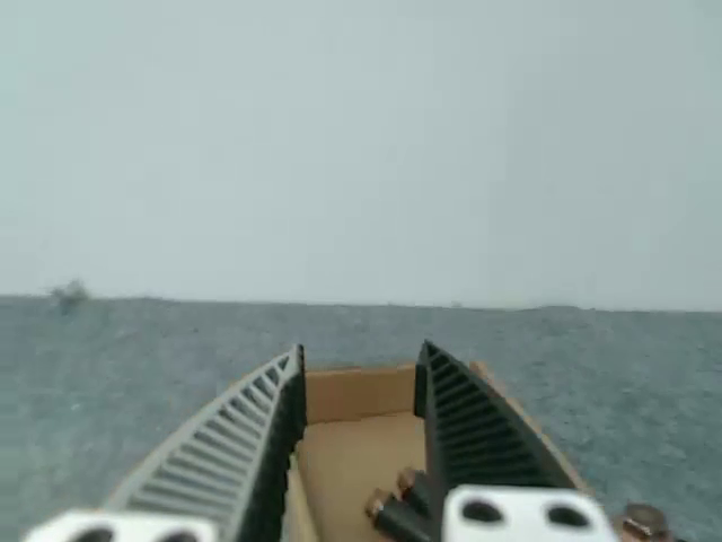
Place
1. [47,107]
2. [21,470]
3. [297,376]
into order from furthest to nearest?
[47,107], [21,470], [297,376]

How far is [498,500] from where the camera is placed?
0.236 ft

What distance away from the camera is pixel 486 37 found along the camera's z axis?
0.458 m

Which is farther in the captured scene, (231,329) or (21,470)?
(231,329)

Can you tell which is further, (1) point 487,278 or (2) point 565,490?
(1) point 487,278

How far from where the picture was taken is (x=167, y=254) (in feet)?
1.651

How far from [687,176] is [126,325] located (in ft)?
1.967

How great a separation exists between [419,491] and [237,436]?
228 millimetres

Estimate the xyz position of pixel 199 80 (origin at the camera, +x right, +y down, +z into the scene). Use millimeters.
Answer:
(-138, -168, 438)

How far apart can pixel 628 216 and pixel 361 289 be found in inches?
12.45

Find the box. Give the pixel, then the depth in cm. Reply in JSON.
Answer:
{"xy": [350, 451], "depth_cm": 33.7}

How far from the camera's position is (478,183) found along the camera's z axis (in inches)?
20.86

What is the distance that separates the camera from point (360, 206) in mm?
512

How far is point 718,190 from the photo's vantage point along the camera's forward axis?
1.913 feet

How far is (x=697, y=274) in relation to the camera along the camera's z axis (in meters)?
0.630

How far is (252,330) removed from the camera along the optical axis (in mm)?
458

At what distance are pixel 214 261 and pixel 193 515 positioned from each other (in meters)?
0.461

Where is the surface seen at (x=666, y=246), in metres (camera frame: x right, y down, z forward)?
(0.364, -0.036, 0.608)
